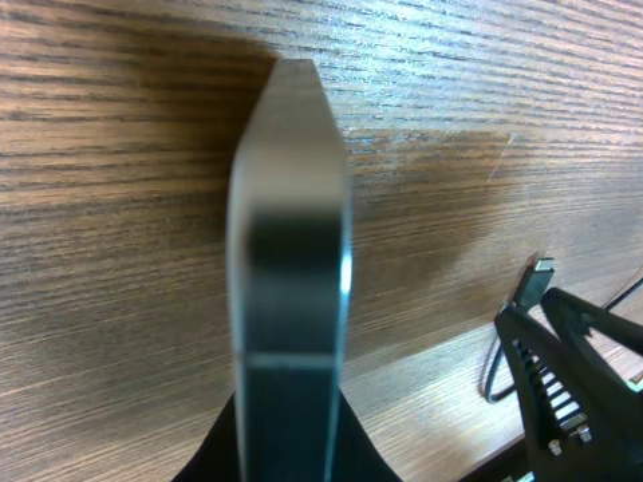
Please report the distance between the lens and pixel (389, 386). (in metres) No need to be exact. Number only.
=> 0.20
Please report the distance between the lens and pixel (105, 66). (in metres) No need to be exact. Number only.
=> 0.07
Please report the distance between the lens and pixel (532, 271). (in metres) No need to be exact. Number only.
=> 0.21
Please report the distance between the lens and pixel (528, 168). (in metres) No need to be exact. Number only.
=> 0.16
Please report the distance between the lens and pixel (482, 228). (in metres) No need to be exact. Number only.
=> 0.17
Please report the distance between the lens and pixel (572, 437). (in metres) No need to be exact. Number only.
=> 0.19
